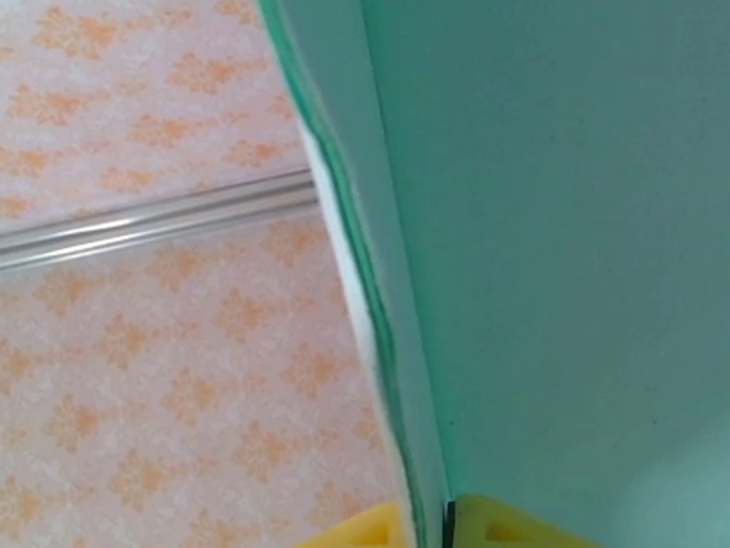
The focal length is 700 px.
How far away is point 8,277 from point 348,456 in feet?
1.359

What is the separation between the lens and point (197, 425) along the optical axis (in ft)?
2.379

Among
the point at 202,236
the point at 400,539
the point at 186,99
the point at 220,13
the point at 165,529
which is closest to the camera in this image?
the point at 400,539

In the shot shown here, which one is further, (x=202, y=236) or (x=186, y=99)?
(x=202, y=236)

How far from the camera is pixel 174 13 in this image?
0.493m

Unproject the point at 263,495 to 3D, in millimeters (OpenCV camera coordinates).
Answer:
(-97, 216, 698)

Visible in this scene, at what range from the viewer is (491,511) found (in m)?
0.084

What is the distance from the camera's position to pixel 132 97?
0.581 m

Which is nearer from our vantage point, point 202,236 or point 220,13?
point 220,13

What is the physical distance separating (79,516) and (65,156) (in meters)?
0.346

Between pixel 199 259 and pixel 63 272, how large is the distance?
145 mm

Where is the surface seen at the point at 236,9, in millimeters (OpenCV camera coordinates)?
(-88, -185, 499)

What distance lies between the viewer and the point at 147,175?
0.709 m

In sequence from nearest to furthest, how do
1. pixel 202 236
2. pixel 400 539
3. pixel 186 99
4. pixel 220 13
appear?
1. pixel 400 539
2. pixel 220 13
3. pixel 186 99
4. pixel 202 236

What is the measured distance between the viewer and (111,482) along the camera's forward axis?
0.719 m

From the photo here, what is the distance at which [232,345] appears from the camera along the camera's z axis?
0.744 metres

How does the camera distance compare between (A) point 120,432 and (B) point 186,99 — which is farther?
(A) point 120,432

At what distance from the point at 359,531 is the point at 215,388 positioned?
67.6cm

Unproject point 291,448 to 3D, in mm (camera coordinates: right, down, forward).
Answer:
(-71, 174, 708)

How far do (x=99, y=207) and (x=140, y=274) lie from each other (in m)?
0.079

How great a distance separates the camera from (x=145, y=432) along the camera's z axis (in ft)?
2.390

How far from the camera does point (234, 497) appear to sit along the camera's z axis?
70.1 cm

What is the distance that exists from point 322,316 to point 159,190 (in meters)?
0.210
